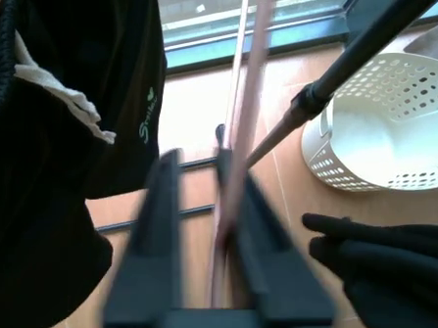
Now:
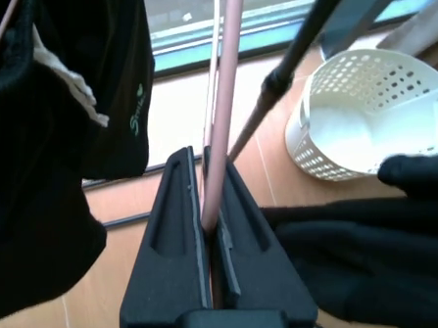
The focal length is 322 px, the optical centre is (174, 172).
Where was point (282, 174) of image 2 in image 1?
[296, 180]
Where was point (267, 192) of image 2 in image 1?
[279, 198]
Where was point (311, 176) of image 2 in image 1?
[326, 185]
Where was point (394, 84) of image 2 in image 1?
[424, 92]
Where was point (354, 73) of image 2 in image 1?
[380, 78]
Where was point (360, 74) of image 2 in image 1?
[386, 80]
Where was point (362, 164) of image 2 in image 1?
[382, 176]
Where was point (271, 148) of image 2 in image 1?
[285, 152]
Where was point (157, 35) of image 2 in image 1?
[168, 26]
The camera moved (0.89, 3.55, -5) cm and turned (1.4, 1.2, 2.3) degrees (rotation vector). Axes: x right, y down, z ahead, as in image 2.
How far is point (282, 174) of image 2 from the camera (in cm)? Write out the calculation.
Same point in image 1: (296, 180)
Lens distortion: small
Without the rotation = (296, 180) rotated by (-1.4, -1.2, -2.3) degrees = (289, 183)
Parallax in y = 183 - 174 = 9 px, too small to triangulate
Estimated depth ~ 118.8 cm
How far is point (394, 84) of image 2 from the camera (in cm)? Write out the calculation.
Same point in image 1: (424, 92)
Lens distortion: small
Without the rotation = (424, 92) rotated by (-1.4, -1.2, -2.3) degrees = (409, 92)
Parallax in x = 409 - 394 = 15 px
Pixels from centre = 409 - 174 = 235 px
Depth = (focal length * move right - pixels from centre * move ahead) / parallax = (322 * 0.89 - 235 * (-5)) / 15 = (286.58 - (-1175)) / 15 = 1461.58 / 15 = 97.4 cm
